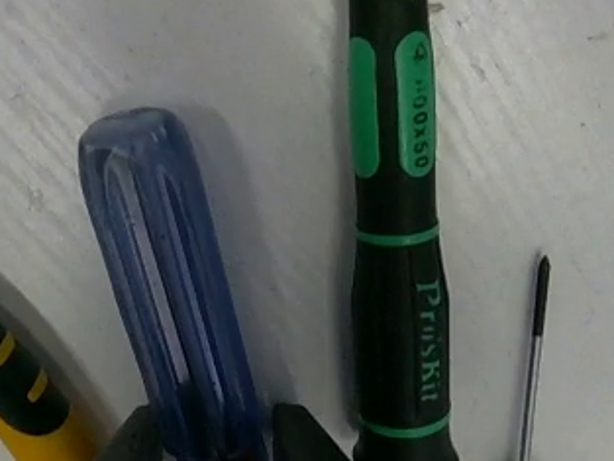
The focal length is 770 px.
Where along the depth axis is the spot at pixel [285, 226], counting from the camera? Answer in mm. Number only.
132
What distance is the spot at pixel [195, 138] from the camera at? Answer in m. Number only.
0.125
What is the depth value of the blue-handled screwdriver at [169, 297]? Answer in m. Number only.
0.122
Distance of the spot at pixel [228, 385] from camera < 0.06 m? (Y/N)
N
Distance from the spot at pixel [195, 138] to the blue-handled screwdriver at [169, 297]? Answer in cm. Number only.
2.6
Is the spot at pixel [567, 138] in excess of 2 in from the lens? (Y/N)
Y
